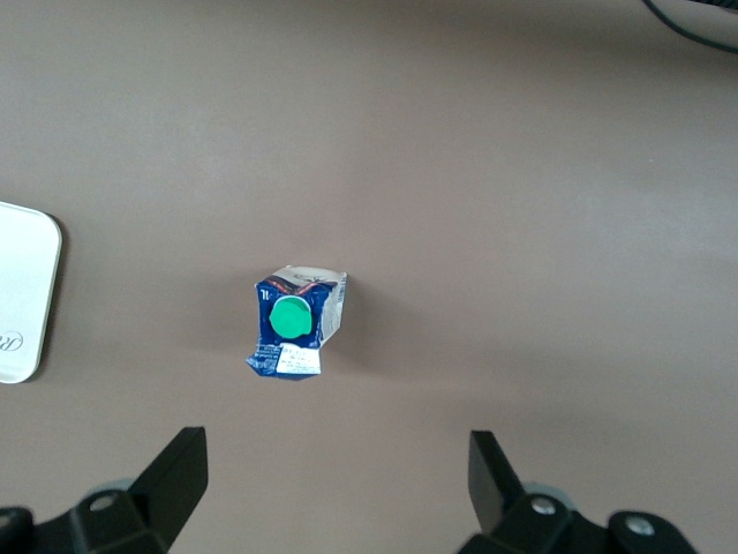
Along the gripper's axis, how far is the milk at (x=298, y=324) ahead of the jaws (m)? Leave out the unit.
0.195
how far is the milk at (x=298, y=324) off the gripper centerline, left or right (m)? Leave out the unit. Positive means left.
0.046
